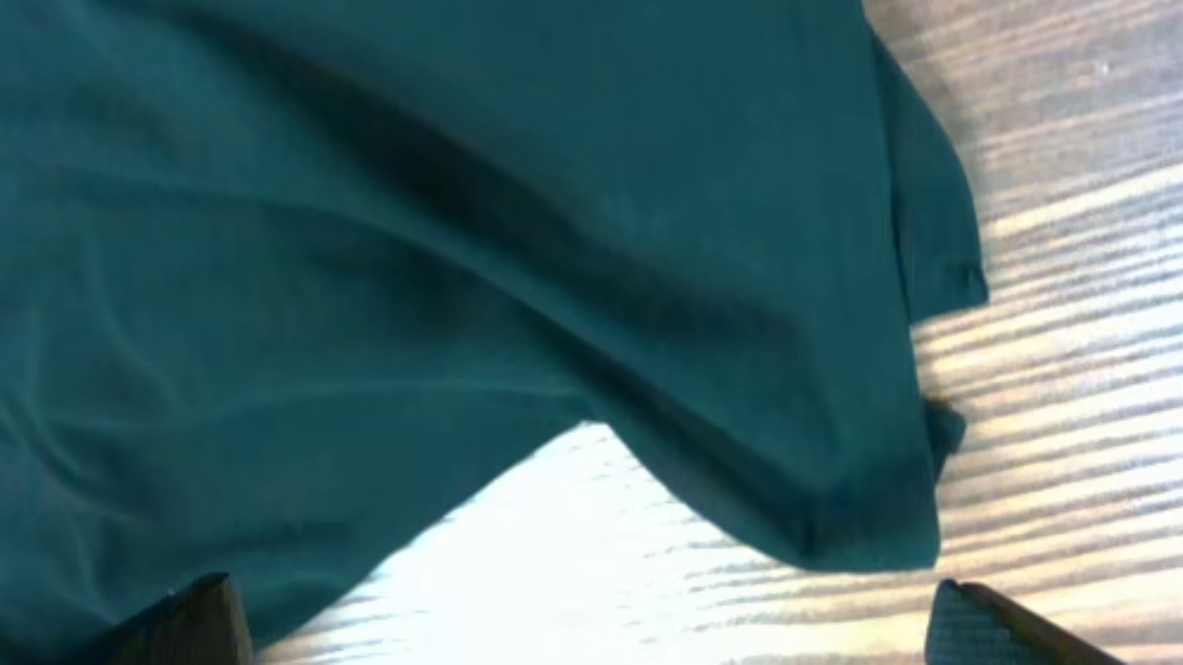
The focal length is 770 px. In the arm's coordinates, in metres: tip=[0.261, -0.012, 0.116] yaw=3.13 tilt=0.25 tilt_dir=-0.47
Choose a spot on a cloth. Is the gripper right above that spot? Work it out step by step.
Cloth: pixel (355, 193)
Where the gripper would land: (710, 320)
Offset right in the picture: about -0.106 m
Offset up in the picture: about 0.030 m
Picture right, in the arm's axes = (cos(yaw), sin(yaw)) = (cos(3.13), sin(3.13)) = (-1.000, 0.012)
Picture up, in the arm's axes = (-sin(yaw), cos(yaw)) = (-0.012, -1.000)
Move = offset right * picture right + offset up * picture up = -0.106 * (-1.000, 0.012) + 0.030 * (-0.012, -1.000) = (0.106, -0.031) m
Target = tip + move = (0.261, -0.012) + (0.106, -0.031) = (0.367, -0.043) m
Length of the move = sqrt(0.106^2 + (-0.031)^2) = 0.110 m
Lined up (within 0.02 m)? 0.110 >= 0.02, so no
